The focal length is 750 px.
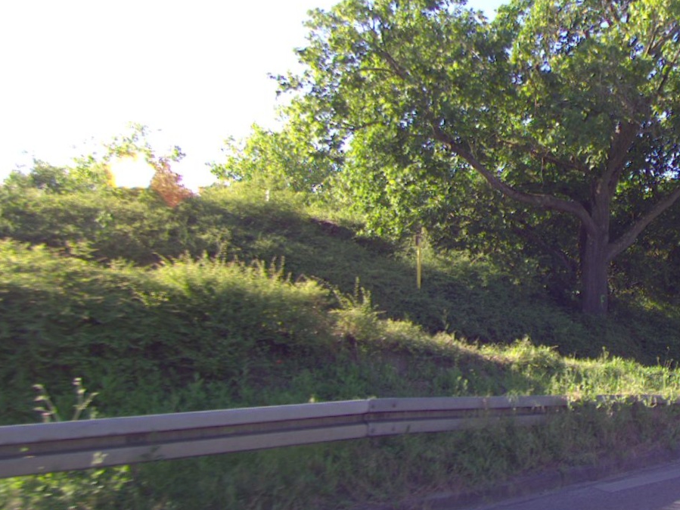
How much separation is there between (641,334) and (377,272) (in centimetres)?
666

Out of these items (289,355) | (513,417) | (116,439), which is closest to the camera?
(116,439)

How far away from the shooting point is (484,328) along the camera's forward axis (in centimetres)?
1349

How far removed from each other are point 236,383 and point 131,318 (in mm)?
1148

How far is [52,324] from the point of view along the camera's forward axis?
7189mm

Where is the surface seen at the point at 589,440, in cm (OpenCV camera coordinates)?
(259, 185, 742)

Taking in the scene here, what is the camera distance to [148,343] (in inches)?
316

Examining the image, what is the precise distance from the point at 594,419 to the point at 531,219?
11606 mm

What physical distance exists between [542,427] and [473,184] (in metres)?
9.35

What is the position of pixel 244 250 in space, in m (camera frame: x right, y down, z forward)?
(-1.56, -0.06, 13.35)

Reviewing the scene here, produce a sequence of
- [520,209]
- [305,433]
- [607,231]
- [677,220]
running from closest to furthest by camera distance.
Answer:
[305,433], [520,209], [677,220], [607,231]

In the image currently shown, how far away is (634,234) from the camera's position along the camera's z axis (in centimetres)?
1779

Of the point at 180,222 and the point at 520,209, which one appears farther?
the point at 520,209

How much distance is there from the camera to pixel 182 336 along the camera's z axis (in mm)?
7632

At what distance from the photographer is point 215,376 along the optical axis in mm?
7784

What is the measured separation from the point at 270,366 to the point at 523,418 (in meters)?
2.69

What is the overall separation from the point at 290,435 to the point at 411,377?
2.99 metres

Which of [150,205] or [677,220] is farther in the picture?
[677,220]

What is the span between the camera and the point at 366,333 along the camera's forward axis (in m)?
8.90

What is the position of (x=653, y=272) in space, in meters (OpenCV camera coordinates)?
(7.54, 0.34, 17.18)

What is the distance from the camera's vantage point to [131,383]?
742 cm

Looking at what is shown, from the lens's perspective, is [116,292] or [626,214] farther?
[626,214]

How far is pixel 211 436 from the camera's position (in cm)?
557
